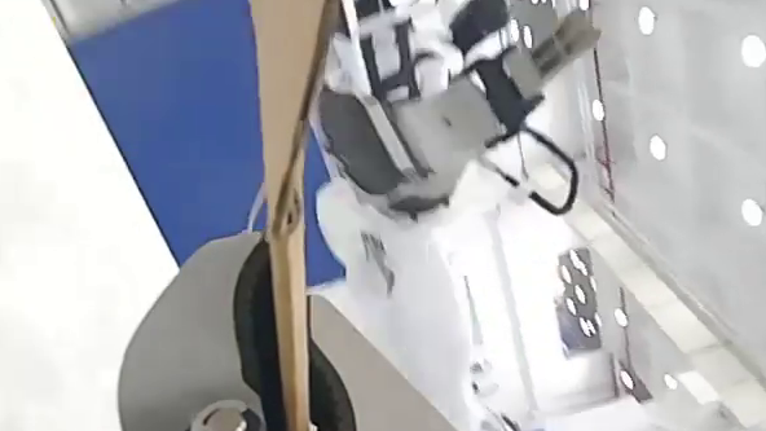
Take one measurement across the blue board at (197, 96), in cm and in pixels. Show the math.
Real size ≈ 37.6 cm
Opposite edges: (156, 8), (250, 207)
Apparent size = √((250 - 156)² + (207 - 8)²) = 220 px
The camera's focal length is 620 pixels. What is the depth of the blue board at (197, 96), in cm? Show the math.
Depth = focal length · real size / apparent size = 620 · 37.6 / 220 = 106.0 cm
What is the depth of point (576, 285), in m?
9.473
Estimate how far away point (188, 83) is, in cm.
105.9
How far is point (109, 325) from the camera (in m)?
0.485
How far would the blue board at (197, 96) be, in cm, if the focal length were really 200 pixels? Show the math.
Depth = focal length · real size / apparent size = 200 · 37.6 / 220 = 34.2 cm
